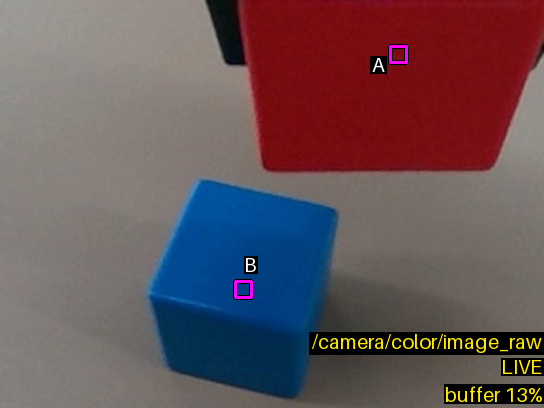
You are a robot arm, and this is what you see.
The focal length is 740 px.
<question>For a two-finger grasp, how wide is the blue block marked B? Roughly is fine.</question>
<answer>5 cm</answer>
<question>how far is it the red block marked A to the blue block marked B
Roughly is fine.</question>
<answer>11 cm</answer>
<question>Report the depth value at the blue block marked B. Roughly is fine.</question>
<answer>23 cm</answer>
